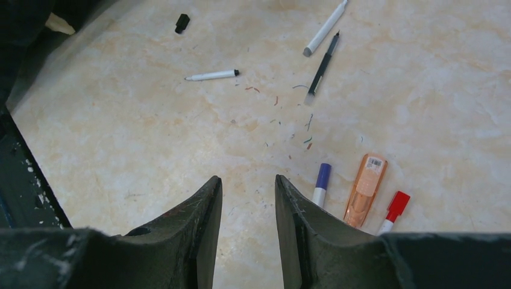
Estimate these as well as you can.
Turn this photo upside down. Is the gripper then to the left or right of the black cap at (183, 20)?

Left.

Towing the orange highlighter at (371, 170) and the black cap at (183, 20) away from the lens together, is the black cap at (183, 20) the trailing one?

No.

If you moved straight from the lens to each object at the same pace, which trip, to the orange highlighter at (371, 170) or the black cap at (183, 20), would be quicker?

The orange highlighter.

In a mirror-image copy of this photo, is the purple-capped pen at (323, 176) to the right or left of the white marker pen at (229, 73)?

Left.

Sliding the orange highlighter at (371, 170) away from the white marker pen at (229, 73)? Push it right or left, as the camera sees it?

Right.

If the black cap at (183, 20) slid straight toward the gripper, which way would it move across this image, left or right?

Right.

